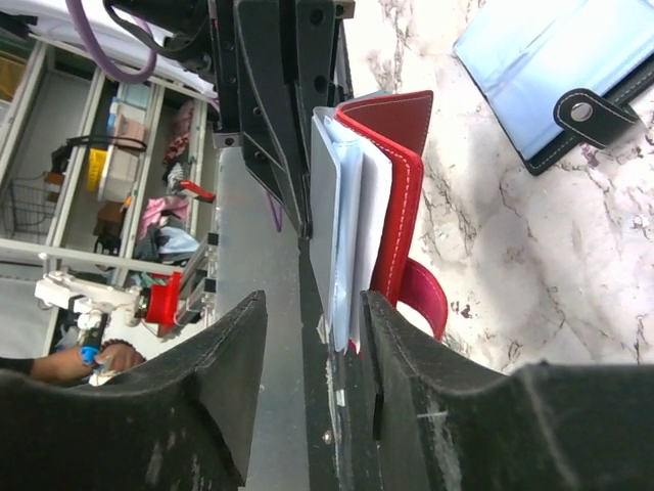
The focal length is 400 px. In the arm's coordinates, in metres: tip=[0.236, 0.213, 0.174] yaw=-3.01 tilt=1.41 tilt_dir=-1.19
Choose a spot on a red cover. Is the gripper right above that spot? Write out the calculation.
Red cover: at (393, 122)
Spot straight below the gripper: (558, 340)
Offset right in the picture ≈ 0.003 m
Offset up in the picture ≈ 0.102 m
Picture right, in the arm's axes = (cos(yaw), sin(yaw)) = (cos(-3.01), sin(-3.01)) = (-0.991, -0.131)
Picture up, in the arm's axes = (-sin(yaw), cos(yaw)) = (0.131, -0.991)
Move = offset right × picture right + offset up × picture up = 0.003 × (-0.991, -0.131) + 0.102 × (0.131, -0.991) = (0.010, -0.101) m
Goal = tip + move = (0.236, 0.213) + (0.010, -0.101) = (0.246, 0.112) m
Distance to move = √(0.010² + (-0.101)²) = 0.101 m
Lined up (within 0.02 m)? 0.101 ≥ 0.02, so no
